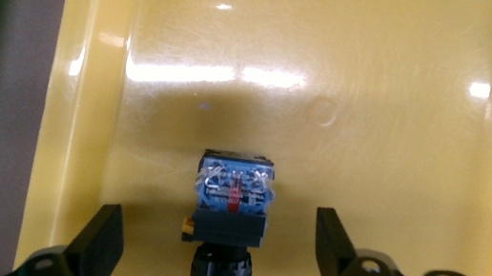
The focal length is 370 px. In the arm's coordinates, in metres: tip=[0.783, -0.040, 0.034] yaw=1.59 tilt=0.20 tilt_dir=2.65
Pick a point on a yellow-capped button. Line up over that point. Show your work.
Yellow-capped button: pixel (230, 212)
Going straight down, the gripper lands at: (222, 217)
Gap right in the picture ≈ 0.004 m
Gap up in the picture ≈ 0.002 m
Picture right, in the arm's axes = (cos(yaw), sin(yaw)) = (cos(1.59), sin(1.59)) = (-0.019, 1.000)
Picture up, in the arm's axes = (-sin(yaw), cos(yaw)) = (-1.000, -0.019)
Move = gap right × picture right + gap up × picture up = 0.004 × (-0.019, 1.000) + 0.002 × (-1.000, -0.019) = (-0.002, 0.004) m
New position = tip + move = (0.783, -0.040) + (-0.002, 0.004) = (0.781, -0.036) m
Length of the move = √((-0.002)² + 0.004²) = 0.004 m
Lined up before moving (within 0.02 m)? 0.004 < 0.02, so yes
